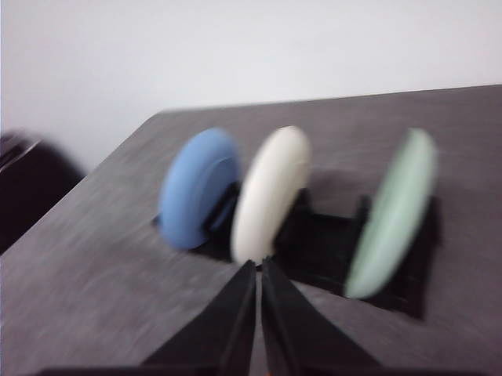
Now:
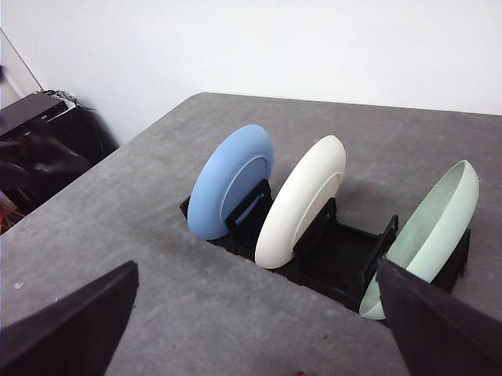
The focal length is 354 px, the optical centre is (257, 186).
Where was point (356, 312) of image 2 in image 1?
[343, 296]
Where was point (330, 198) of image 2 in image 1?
[302, 189]
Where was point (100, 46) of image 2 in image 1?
[53, 77]
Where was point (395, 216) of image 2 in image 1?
[366, 196]
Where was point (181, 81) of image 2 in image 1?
[141, 100]
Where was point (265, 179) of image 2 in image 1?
[236, 181]
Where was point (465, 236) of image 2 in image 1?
[434, 204]
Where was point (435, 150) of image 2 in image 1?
[394, 131]
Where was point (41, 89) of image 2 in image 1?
out of view
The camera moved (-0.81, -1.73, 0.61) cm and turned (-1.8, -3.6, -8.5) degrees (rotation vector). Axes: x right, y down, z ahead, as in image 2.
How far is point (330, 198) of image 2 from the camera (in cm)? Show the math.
Match in image 1: (302, 189)
Lens distortion: small
With the camera's turn undone = (302, 189) rotated by (1.8, 3.6, 8.5) degrees = (325, 186)
Parallax in y = 186 - 198 = -12 px
Pixels from centre = 186 - 186 = 0 px
Depth = (focal length × move down - pixels from centre × move ahead) / parallax = (354 × (-1.73) - 0 × 0.61) / (-12) = (-612.42 - 0) / (-12) = -612.42 / (-12) = 51.0 cm
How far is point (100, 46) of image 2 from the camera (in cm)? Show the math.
Match in image 1: (53, 77)
Lens distortion: small
With the camera's turn undone = (53, 77) rotated by (1.8, 3.6, 8.5) degrees = (98, 42)
Parallax in y = 42 - 46 = -4 px, too small to triangulate
Depth by eye ≈ 132.9 cm
